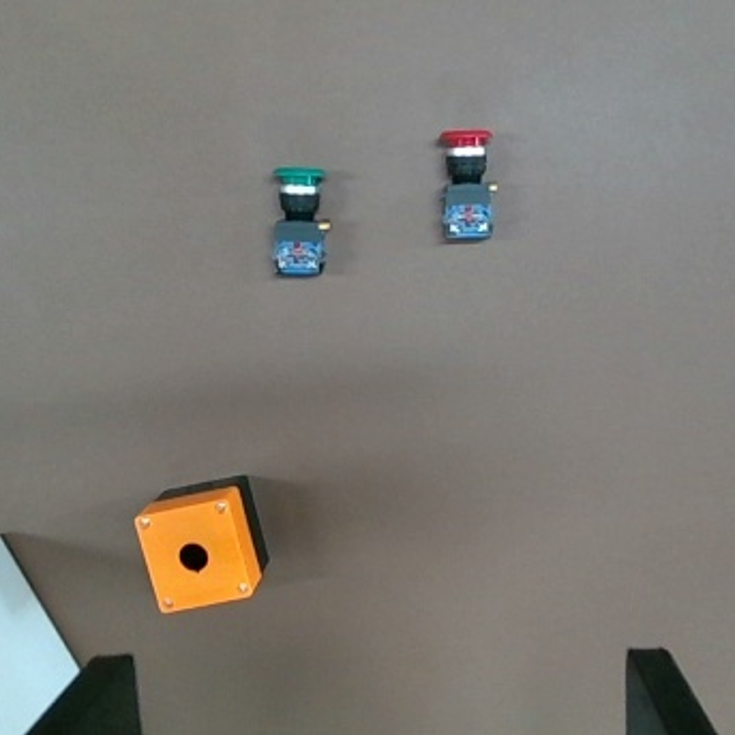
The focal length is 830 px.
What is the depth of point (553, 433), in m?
0.66
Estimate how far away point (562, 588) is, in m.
0.68
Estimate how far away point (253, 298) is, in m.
0.64
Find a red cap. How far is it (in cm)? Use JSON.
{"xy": [459, 136], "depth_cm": 60.2}
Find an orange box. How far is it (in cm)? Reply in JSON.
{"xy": [202, 541], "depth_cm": 60.9}
